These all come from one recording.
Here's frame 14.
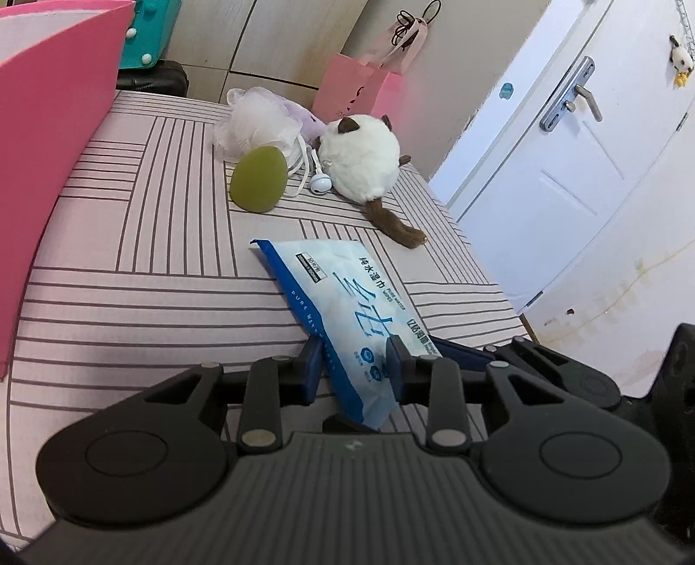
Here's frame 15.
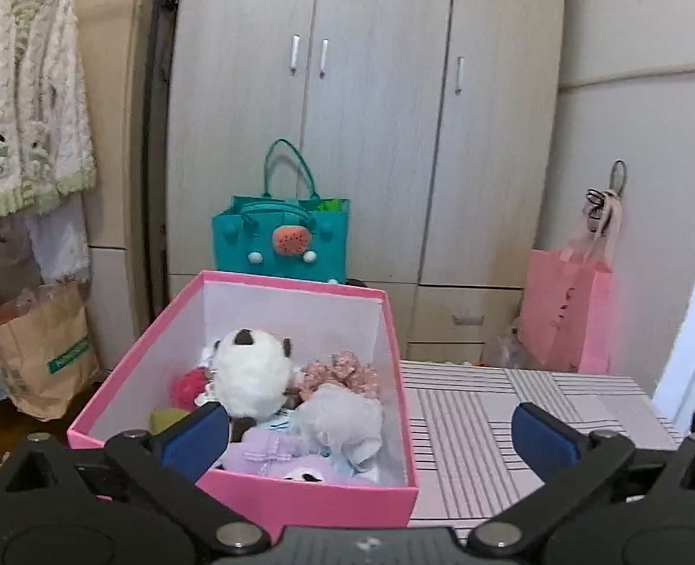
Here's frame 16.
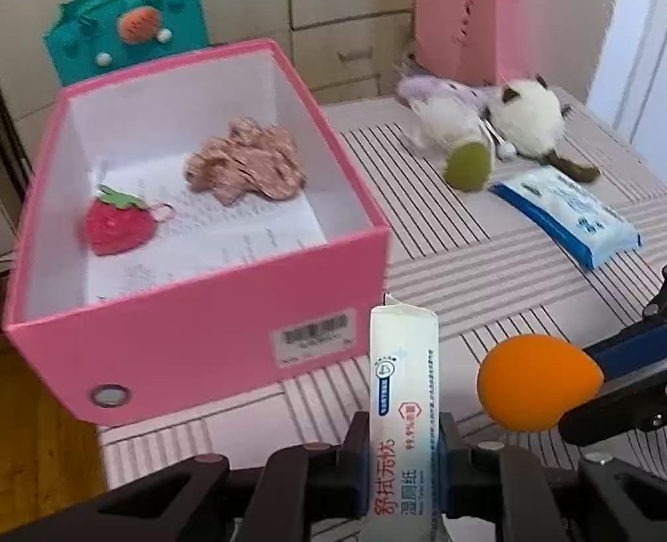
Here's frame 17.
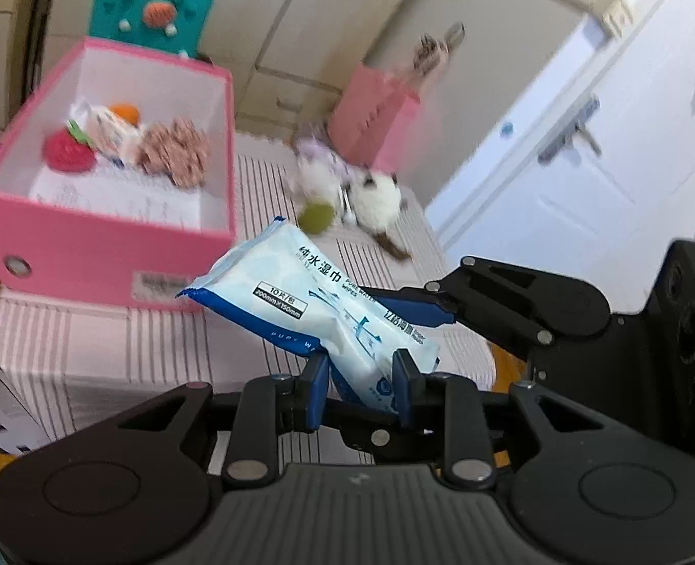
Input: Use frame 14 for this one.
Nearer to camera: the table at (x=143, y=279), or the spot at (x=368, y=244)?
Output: Looks like the table at (x=143, y=279).
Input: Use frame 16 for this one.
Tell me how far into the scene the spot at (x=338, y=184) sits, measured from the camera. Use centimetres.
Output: Close to 31.6 cm.
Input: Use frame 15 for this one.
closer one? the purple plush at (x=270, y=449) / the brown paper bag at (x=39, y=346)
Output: The purple plush is closest.
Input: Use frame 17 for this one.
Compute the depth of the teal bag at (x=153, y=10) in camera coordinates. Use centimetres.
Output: The depth is 61.1 cm.
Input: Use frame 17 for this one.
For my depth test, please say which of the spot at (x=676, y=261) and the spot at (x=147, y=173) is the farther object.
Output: I'd go with the spot at (x=147, y=173).
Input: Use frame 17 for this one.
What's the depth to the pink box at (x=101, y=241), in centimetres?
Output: 21.9 cm from the camera.
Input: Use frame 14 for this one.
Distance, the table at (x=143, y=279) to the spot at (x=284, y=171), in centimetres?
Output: It comes to 11.8 cm.
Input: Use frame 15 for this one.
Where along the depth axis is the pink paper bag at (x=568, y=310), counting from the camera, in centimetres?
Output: 91.5 cm, roughly.
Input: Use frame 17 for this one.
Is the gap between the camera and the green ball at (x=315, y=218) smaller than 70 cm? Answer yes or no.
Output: Yes
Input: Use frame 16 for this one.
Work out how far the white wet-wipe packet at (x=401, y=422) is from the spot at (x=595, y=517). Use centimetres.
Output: Close to 6.5 cm.
